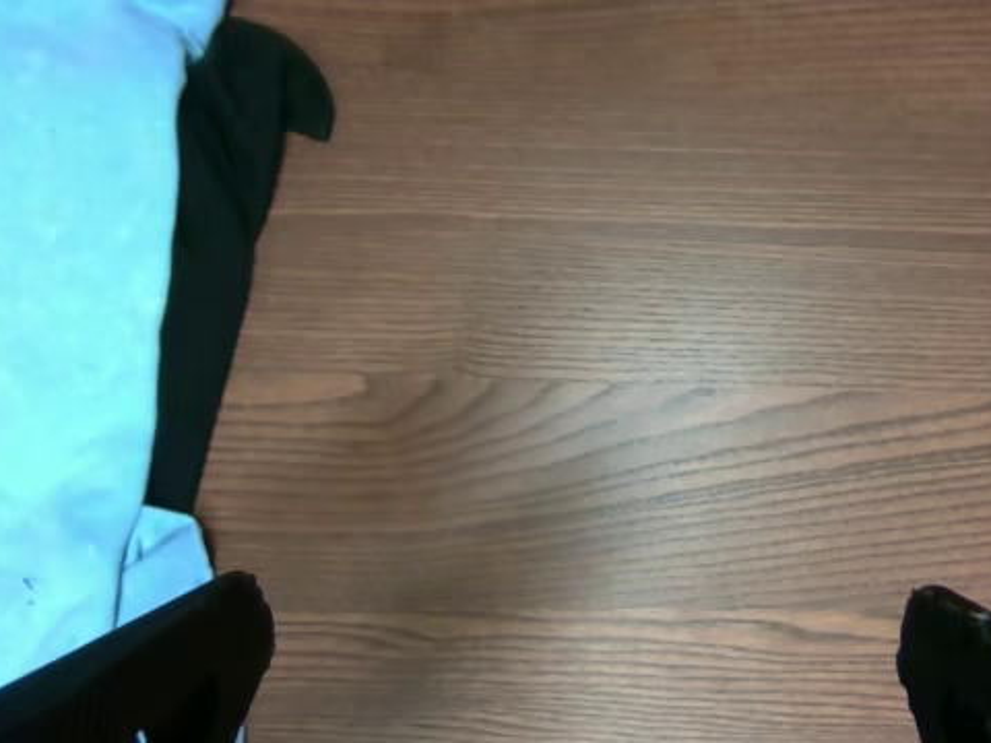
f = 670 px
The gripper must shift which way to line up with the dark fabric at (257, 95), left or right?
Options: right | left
left
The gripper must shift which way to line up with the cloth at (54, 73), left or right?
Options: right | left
left
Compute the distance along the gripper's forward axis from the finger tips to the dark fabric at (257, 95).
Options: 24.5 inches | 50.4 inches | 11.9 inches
11.9 inches
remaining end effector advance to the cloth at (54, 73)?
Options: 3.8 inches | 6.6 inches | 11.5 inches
11.5 inches
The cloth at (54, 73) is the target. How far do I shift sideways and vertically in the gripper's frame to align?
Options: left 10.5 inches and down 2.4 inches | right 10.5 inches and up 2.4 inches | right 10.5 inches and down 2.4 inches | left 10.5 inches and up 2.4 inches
left 10.5 inches and up 2.4 inches
